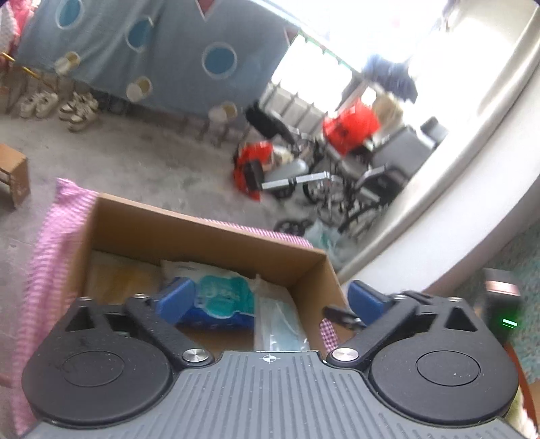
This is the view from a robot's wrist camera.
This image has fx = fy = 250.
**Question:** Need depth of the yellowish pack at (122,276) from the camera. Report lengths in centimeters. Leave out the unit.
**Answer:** 29

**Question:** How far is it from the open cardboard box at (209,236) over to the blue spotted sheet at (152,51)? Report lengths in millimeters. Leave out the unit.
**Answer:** 1371

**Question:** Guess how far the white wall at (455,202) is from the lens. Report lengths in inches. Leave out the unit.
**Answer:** 31

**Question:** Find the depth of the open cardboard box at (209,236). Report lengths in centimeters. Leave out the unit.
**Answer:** 32

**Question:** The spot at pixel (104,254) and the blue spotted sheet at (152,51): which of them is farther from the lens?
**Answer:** blue spotted sheet at (152,51)

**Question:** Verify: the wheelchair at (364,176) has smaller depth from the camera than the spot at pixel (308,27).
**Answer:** yes

